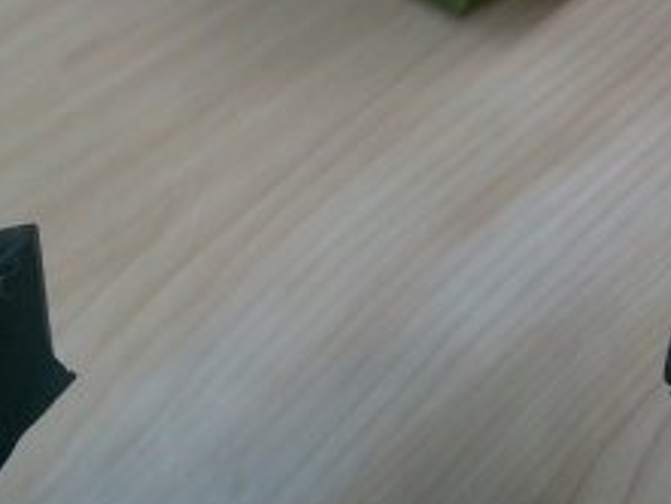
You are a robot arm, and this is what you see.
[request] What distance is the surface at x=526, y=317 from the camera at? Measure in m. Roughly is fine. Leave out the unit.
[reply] 0.16
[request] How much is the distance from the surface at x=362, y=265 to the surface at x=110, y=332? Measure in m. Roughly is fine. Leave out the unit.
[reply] 0.07
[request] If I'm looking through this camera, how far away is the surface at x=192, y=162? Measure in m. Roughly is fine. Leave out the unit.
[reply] 0.20
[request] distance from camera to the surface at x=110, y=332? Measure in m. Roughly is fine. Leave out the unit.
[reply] 0.17
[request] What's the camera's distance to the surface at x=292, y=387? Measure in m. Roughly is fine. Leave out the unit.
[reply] 0.16
